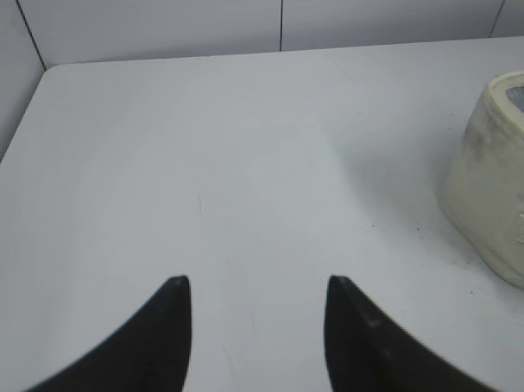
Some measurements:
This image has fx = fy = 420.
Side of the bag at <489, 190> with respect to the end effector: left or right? My answer: right.
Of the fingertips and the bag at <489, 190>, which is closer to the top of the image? The bag at <489, 190> is closer to the top edge than the fingertips.
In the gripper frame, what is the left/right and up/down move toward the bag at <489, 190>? Shift 20.9 centimeters to the right and 5.8 centimeters down.
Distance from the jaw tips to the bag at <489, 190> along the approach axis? That'd be 25.6 centimeters.
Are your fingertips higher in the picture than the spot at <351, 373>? Yes.
